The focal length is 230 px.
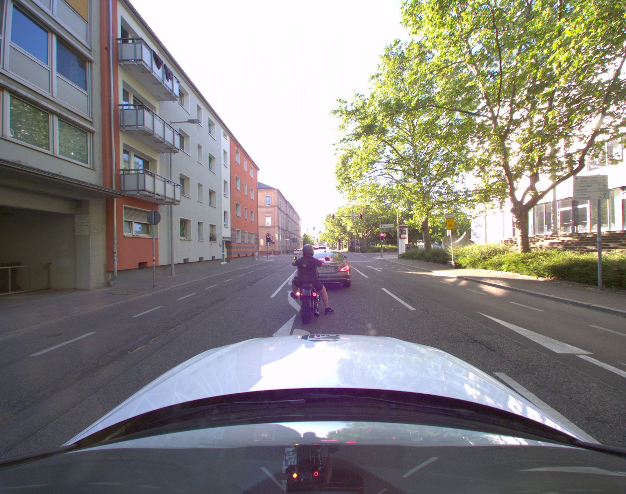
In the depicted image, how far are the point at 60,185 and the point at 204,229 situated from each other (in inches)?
386

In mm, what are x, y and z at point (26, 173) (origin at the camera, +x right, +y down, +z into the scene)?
(-7750, -1903, 6242)

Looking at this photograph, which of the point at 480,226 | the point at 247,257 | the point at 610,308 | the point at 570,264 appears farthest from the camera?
the point at 480,226

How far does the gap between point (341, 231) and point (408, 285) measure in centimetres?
6401

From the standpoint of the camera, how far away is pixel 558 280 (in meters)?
8.67

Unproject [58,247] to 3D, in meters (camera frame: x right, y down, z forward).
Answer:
(-10.05, 0.06, 9.08)

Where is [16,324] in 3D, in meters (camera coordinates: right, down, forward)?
(-6.70, 1.73, 5.21)

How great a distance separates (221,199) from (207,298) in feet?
48.0

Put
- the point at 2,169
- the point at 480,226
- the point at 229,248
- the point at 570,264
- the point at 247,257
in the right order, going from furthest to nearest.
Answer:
the point at 480,226, the point at 247,257, the point at 229,248, the point at 570,264, the point at 2,169

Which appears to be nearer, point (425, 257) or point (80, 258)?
point (80, 258)

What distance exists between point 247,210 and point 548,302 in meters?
26.2

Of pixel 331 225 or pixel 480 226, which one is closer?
pixel 480 226

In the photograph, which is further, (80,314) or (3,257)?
(3,257)

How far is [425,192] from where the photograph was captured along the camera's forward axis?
1745 centimetres

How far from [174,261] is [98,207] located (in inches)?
199

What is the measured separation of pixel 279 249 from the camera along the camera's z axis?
50079mm

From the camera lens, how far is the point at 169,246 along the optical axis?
1320 cm

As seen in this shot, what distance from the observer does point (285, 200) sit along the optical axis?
58985 mm

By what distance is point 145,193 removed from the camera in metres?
10.0

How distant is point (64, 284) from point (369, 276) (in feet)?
41.6

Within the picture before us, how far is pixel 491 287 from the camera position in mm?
8601

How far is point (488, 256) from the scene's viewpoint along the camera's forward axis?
501 inches

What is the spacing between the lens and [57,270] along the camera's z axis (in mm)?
9055
